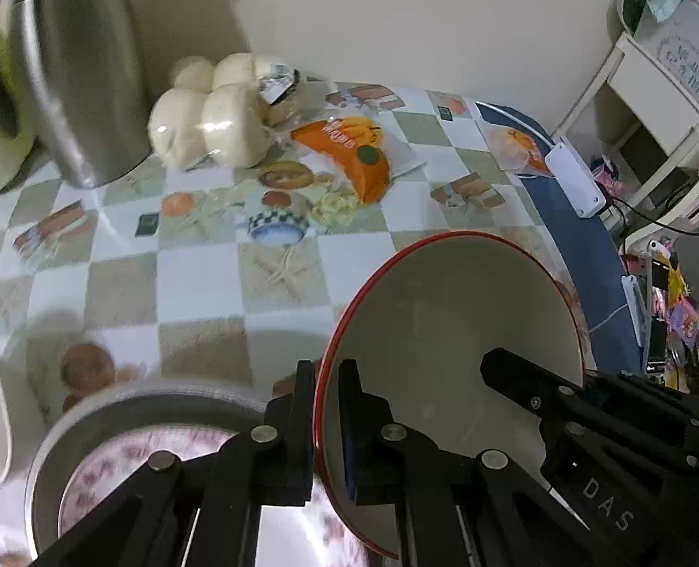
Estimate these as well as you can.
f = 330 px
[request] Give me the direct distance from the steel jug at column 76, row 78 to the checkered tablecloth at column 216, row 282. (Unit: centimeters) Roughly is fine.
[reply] 22
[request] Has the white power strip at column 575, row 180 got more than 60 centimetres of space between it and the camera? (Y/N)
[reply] N
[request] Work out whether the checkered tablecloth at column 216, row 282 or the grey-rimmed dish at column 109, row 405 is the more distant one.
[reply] checkered tablecloth
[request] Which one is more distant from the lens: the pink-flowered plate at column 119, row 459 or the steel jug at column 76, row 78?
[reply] steel jug
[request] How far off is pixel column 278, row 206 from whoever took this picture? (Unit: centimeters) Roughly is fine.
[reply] 28
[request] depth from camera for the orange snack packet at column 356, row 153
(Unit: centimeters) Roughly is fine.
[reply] 28
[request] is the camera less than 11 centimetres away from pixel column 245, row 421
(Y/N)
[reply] N
